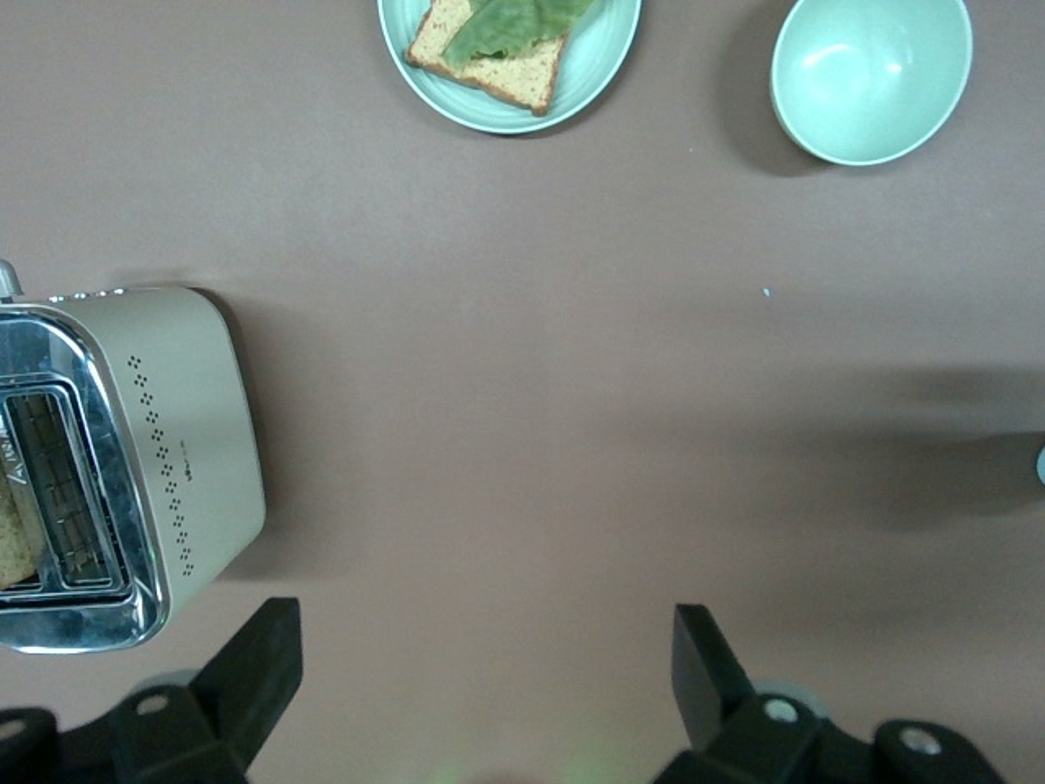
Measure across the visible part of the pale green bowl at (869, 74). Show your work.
Actual size ≈ 13.2 cm
Edge pixels: (771, 83), (967, 83)
Size in pixels = 967 − 771 = 196 px
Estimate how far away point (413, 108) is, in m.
0.516
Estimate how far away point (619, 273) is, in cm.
54.0
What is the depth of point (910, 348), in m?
0.541
